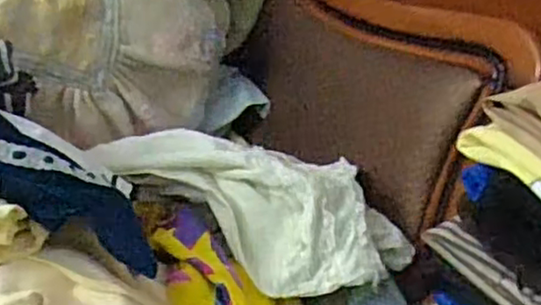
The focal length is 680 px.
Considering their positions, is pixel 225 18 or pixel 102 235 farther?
pixel 225 18

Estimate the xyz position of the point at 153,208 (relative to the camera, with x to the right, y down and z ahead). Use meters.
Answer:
(-0.138, 0.066, 0.803)

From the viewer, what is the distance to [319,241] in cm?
70.6

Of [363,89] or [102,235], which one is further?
[363,89]

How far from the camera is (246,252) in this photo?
730 millimetres

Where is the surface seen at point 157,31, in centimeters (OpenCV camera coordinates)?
(-14.3, -15.3, 86.0)

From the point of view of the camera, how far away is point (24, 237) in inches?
21.94

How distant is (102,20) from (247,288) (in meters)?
0.375

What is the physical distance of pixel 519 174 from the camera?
586mm

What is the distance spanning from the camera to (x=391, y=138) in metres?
0.813

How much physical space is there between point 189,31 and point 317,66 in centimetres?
17.4

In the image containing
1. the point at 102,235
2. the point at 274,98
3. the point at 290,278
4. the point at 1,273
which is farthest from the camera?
the point at 274,98

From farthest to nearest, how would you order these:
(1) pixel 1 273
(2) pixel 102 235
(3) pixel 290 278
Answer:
(3) pixel 290 278, (2) pixel 102 235, (1) pixel 1 273

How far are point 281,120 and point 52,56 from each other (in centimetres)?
31.6

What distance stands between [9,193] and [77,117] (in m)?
0.305

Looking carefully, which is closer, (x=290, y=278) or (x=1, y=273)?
(x=1, y=273)

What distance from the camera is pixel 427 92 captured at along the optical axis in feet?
2.533

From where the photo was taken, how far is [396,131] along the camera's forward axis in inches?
31.75

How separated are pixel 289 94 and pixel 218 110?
10.1 cm

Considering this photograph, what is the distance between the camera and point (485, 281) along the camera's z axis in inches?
25.00

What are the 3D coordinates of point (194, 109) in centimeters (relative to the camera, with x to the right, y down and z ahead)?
(-10.2, -5.8, 91.6)

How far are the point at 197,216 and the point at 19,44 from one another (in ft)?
0.942

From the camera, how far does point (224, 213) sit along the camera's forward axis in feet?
2.414
